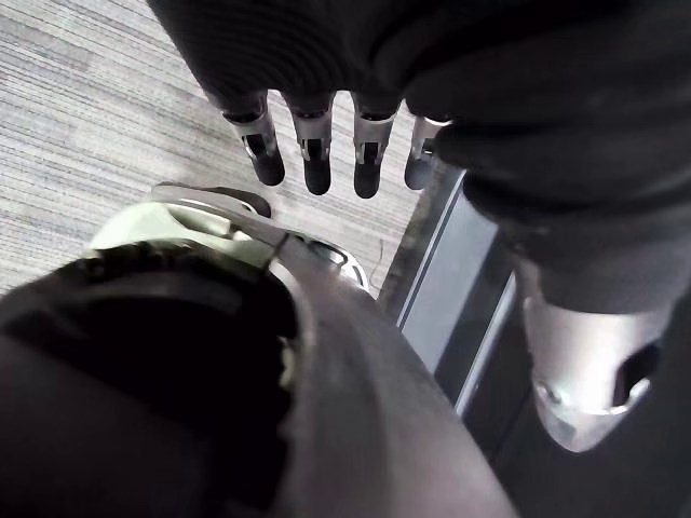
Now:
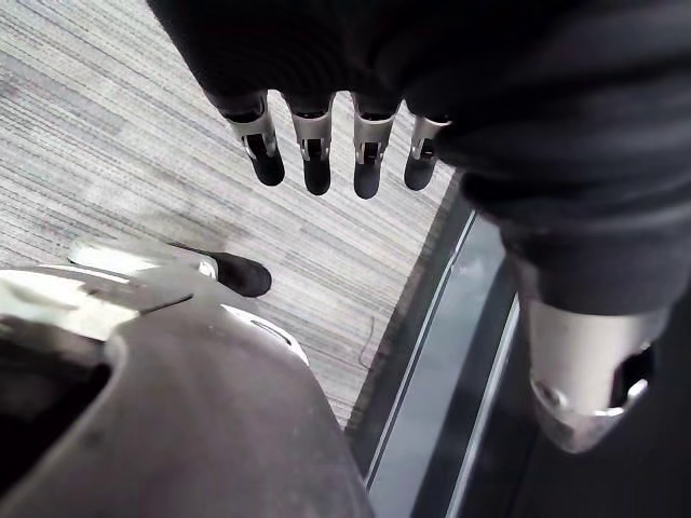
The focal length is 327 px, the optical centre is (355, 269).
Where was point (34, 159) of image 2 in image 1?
[17, 111]
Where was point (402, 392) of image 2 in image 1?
[406, 309]
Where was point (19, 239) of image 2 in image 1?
[29, 192]
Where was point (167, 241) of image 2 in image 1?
[163, 180]
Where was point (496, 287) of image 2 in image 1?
hidden
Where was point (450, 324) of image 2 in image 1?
[458, 244]
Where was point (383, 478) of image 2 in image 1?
hidden
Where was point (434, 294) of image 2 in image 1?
[440, 213]
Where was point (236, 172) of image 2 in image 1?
hidden
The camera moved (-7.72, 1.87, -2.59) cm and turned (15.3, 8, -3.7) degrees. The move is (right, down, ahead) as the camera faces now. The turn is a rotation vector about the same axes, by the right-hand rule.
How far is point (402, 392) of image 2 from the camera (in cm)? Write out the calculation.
In image 1: (406, 309)
Lens distortion: small
Corrected for the turn = (406, 309) rotated by (-15.3, -8, 3.7) degrees = (356, 404)
Parallax in x = 356 − 402 = -46 px
Pixels from centre = 356 − 355 = 1 px
Depth = (focal length × move right − pixels from centre × move ahead) ÷ parallax = (327 × (-7.72) − 1 × (-2.59)) ÷ (-46) = (-2524.44 − (-2.59)) ÷ (-46) = -2521.85 ÷ (-46) = 54.8 cm
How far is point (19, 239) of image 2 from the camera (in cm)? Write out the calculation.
In image 1: (29, 192)
Lens distortion: small
Corrected for the turn = (29, 192) rotated by (-15.3, -8, 3.7) degrees = (-57, 251)
Parallax in x = -57 − 19 = -76 px
Pixels from centre = -57 − 355 = -412 px
Depth = (focal length × move right − pixels from centre × move ahead) ÷ parallax = (327 × (-7.72) − (-412) × (-2.59)) ÷ (-76) = (-2524.44 − 1067.08) ÷ (-76) = -3591.52 ÷ (-76) = 47.3 cm
